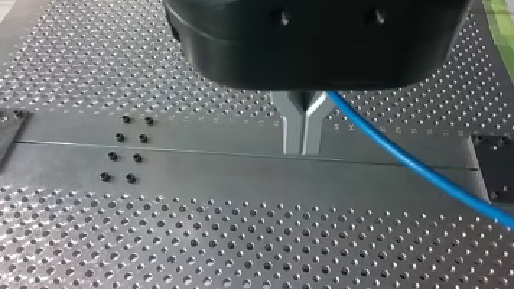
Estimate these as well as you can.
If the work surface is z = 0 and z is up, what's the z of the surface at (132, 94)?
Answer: Its height is 0.000 m.
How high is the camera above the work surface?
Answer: The camera is at 0.442 m.
